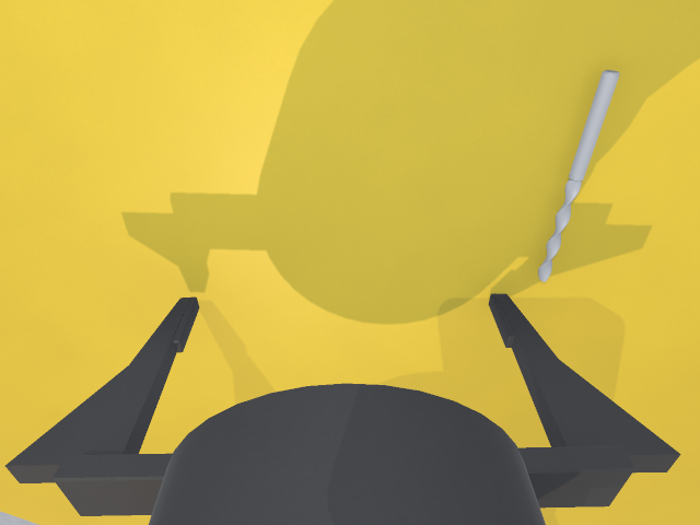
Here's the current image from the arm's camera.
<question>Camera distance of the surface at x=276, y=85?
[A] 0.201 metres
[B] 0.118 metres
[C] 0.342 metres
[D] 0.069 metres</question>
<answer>B</answer>
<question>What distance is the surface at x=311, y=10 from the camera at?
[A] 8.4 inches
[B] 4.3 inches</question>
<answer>B</answer>
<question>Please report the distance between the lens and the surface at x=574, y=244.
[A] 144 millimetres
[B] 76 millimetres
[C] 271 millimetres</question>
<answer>A</answer>
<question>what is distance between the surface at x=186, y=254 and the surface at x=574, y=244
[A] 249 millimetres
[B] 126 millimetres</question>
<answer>B</answer>
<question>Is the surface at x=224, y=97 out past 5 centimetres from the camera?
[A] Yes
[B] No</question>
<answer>A</answer>
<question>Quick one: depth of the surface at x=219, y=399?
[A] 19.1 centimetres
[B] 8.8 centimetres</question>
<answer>A</answer>
